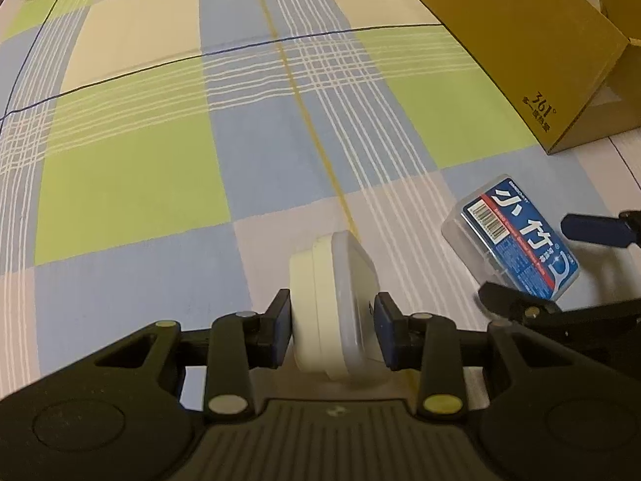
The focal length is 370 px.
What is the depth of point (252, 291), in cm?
19.9
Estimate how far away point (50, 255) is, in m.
0.190
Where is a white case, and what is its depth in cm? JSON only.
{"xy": [332, 305], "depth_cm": 13.0}
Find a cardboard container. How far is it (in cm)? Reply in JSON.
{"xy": [515, 20], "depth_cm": 25.0}
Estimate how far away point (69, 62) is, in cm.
27.6
